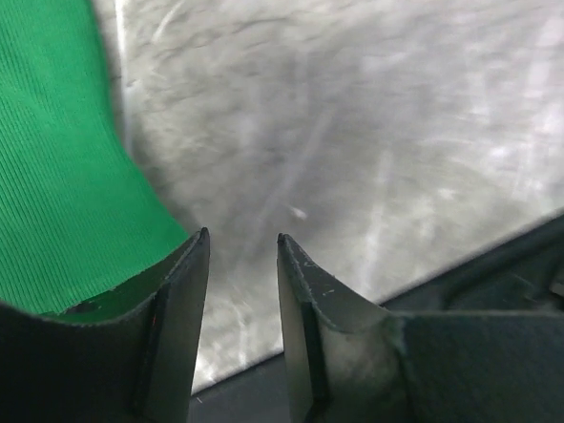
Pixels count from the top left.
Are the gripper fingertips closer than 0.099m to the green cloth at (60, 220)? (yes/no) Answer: yes
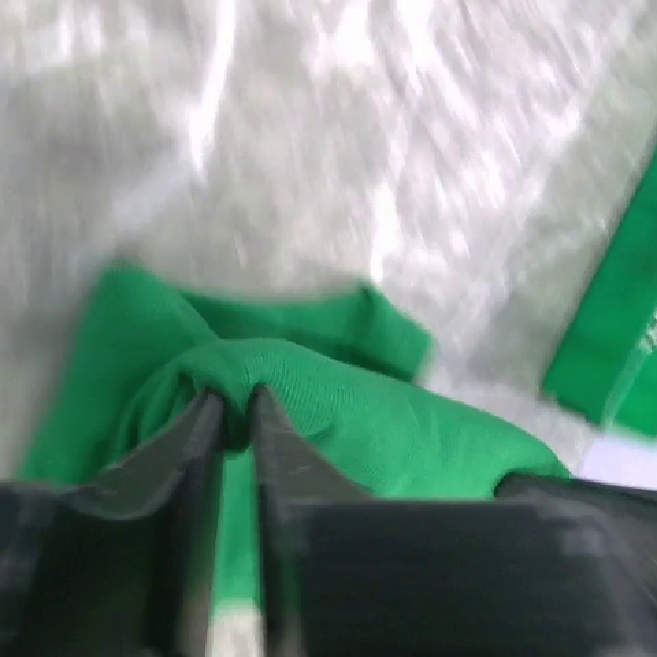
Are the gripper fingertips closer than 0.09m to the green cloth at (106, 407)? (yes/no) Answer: yes
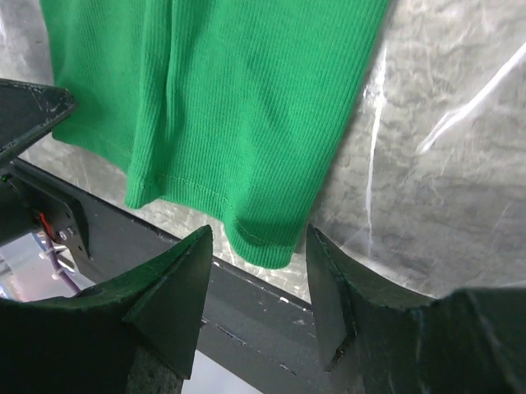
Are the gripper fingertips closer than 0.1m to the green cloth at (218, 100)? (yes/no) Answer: yes
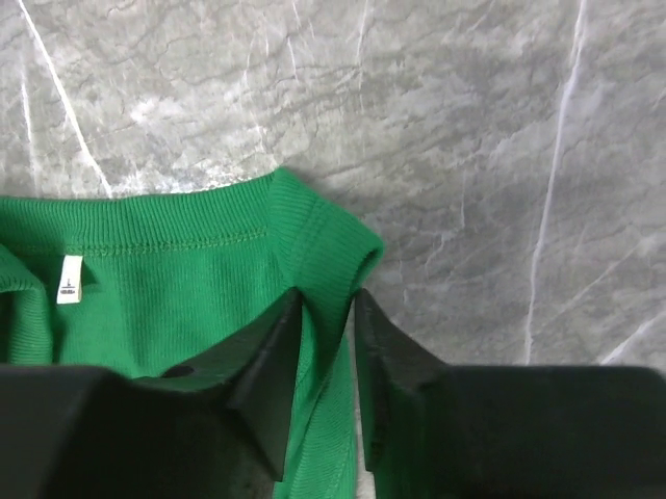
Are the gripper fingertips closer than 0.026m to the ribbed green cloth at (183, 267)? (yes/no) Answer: no
